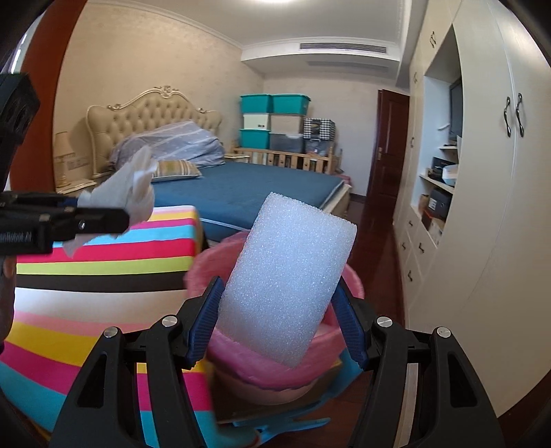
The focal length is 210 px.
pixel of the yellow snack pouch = no yellow snack pouch in view
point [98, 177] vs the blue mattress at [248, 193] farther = point [98, 177]
